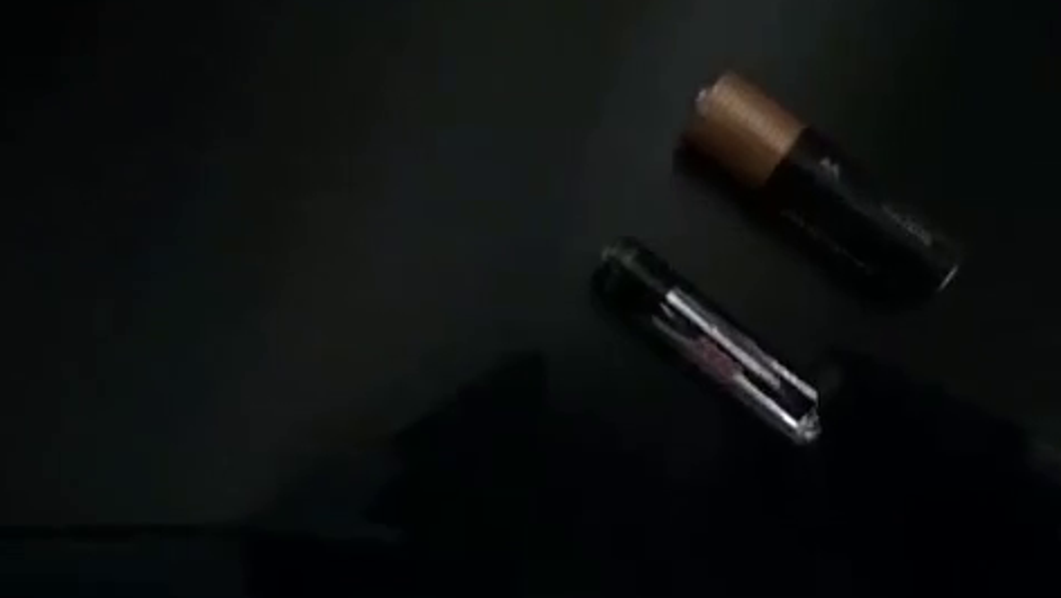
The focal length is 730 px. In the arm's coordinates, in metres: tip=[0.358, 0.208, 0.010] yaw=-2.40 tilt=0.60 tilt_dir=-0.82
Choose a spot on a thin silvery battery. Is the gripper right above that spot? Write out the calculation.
Thin silvery battery: at (711, 340)
Spot straight below the gripper: (669, 378)
Gap right in the picture ≈ 0.006 m
Gap up in the picture ≈ 0.005 m
Picture right, in the arm's axes = (cos(yaw), sin(yaw)) = (cos(-2.40), sin(-2.40)) = (-0.737, -0.675)
Picture up, in the arm's axes = (-sin(yaw), cos(yaw)) = (0.675, -0.737)
Move = gap right · picture right + gap up · picture up = 0.006 · (-0.737, -0.675) + 0.005 · (0.675, -0.737) = (-0.001, -0.008) m
New position = tip + move = (0.358, 0.208) + (-0.001, -0.008) = (0.357, 0.200) m
Distance to move = √((-0.001)² + (-0.008)²) = 0.008 m
Lined up (within 0.02 m)? 0.008 < 0.02, so yes
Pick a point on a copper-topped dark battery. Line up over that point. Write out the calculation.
Copper-topped dark battery: at (814, 203)
Spot straight below the gripper: (669, 378)
Gap right in the picture ≈ 0.024 m
Gap up in the picture ≈ 0.028 m
Picture right, in the arm's axes = (cos(yaw), sin(yaw)) = (cos(-2.40), sin(-2.40)) = (-0.737, -0.675)
Picture up, in the arm's axes = (-sin(yaw), cos(yaw)) = (0.675, -0.737)
Move = gap right · picture right + gap up · picture up = 0.024 · (-0.737, -0.675) + 0.028 · (0.675, -0.737) = (0.001, -0.037) m
New position = tip + move = (0.358, 0.208) + (0.001, -0.037) = (0.359, 0.171) m
Distance to move = √(0.001² + (-0.037)²) = 0.037 m
Lined up to begin with (within 0.02 m)? 0.037 ≥ 0.02, so no
